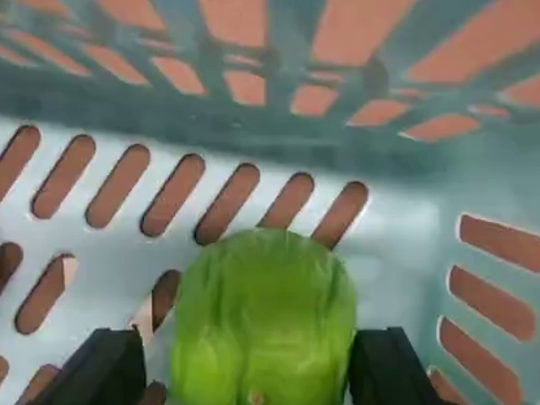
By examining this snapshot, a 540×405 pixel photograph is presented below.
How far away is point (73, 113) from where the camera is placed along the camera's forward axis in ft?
0.65

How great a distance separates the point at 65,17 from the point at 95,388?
0.261ft

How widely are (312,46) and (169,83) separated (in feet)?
0.26

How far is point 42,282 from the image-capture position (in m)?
0.20

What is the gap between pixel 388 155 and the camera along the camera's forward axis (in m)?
0.20

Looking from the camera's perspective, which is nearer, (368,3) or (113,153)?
(368,3)

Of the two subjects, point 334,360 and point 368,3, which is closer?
point 368,3

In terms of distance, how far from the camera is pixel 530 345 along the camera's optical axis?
0.13m

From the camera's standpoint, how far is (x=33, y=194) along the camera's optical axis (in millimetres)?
200

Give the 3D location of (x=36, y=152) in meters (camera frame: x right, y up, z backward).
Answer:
(-0.091, 0.020, -0.198)

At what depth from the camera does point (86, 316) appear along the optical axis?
205mm

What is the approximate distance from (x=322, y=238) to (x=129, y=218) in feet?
0.25

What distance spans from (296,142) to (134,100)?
65mm

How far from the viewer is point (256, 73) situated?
0.12 metres

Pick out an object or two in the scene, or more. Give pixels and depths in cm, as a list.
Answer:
- green apple (261, 355): 12.2 cm

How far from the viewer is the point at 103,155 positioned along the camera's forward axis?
0.20 metres

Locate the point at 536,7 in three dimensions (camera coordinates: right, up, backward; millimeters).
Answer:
(34, 25, -61)

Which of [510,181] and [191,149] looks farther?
[191,149]
